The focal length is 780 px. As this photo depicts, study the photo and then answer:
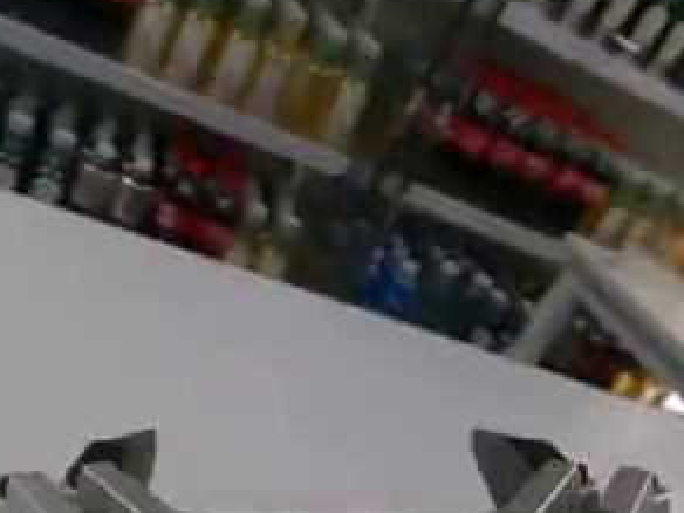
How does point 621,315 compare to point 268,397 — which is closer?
point 268,397

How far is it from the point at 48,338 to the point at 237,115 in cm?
93.7

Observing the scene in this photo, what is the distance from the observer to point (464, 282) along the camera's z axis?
1589 mm

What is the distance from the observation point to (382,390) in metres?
0.54

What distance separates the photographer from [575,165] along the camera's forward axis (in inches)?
60.90

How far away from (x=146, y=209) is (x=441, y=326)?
649 millimetres

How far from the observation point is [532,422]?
613 millimetres

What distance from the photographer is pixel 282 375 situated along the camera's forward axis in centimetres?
48.8

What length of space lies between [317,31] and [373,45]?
101mm

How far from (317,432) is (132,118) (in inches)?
45.42

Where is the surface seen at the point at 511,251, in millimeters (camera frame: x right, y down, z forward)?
(381, -10, 1799)

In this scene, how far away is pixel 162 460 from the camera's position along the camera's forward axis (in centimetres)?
36.7

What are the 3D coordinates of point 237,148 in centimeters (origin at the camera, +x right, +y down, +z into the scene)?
(-20.5, -20.8, 148.7)

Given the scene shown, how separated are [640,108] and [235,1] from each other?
3.575 feet

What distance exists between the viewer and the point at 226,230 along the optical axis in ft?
4.58

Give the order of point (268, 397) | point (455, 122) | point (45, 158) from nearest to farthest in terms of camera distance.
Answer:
point (268, 397), point (45, 158), point (455, 122)

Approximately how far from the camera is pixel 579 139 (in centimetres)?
153.1

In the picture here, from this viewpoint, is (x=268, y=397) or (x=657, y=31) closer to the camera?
(x=268, y=397)

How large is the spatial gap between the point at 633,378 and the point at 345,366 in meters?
1.45

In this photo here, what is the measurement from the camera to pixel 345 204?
136.9 cm

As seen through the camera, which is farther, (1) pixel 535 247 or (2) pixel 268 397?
(1) pixel 535 247

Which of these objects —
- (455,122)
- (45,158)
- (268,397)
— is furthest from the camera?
(455,122)

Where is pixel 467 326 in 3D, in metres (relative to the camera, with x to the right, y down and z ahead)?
(0.254, 0.145, 1.625)
